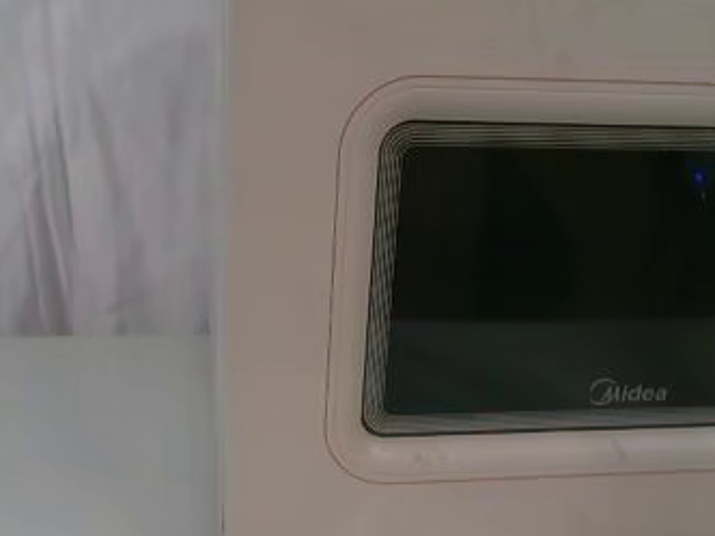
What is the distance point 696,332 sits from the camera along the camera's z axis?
0.355 metres

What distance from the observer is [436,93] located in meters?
0.291

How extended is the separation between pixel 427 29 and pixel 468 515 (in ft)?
0.637

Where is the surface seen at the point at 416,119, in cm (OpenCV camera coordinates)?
(1.9, -5.0, 29.5)

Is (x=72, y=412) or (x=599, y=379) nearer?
(x=599, y=379)

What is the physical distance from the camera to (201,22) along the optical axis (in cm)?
62.3

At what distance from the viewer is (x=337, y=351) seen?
31.5cm

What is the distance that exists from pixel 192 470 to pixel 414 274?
0.639 ft

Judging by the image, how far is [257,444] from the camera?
12.60 inches

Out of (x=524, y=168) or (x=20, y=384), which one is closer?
(x=524, y=168)

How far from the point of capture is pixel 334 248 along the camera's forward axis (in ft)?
0.987

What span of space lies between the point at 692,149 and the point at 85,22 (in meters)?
0.446

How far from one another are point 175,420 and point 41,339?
0.537ft

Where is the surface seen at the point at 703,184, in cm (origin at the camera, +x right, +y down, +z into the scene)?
(12.9, -3.1, 33.1)

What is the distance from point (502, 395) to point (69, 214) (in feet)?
1.374

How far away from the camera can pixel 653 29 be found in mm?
302

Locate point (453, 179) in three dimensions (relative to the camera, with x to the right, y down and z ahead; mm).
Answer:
(33, -31, 308)

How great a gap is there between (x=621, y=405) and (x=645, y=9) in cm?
15.6

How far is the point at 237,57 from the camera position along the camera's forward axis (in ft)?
0.890

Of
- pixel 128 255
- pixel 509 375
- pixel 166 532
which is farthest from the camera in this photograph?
pixel 128 255

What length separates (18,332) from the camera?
0.659 m

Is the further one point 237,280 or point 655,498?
point 655,498

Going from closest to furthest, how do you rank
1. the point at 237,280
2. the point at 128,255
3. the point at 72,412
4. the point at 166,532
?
the point at 237,280
the point at 166,532
the point at 72,412
the point at 128,255
